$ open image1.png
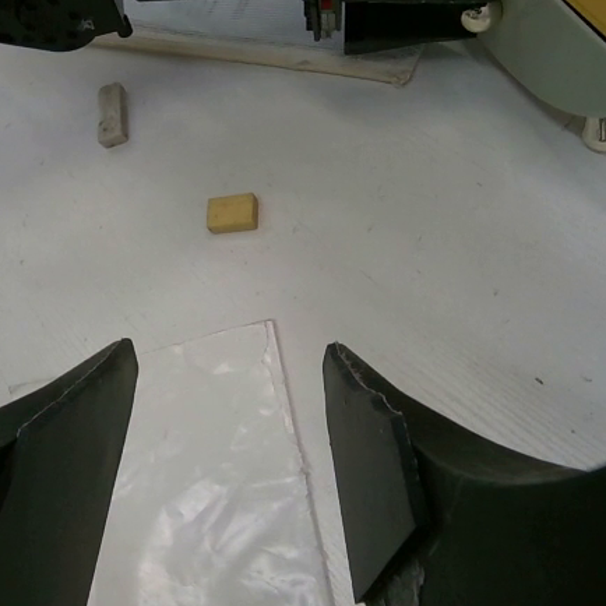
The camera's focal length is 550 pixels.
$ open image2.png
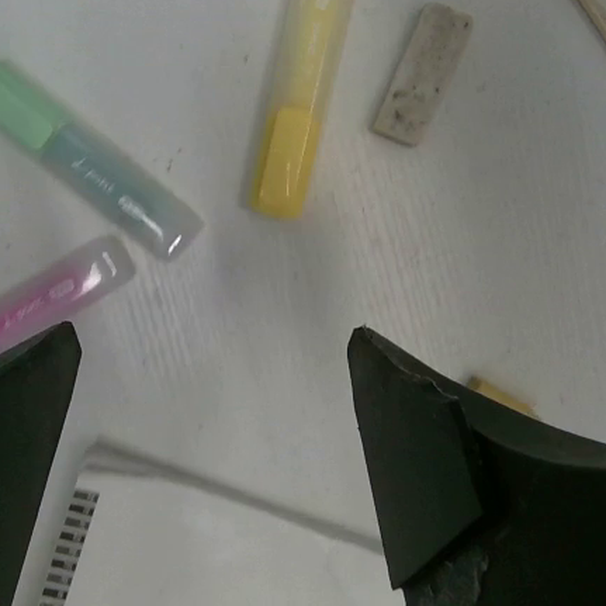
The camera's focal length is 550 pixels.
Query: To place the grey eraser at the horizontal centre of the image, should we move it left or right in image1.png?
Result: right
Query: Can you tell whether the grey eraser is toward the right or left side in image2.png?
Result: right
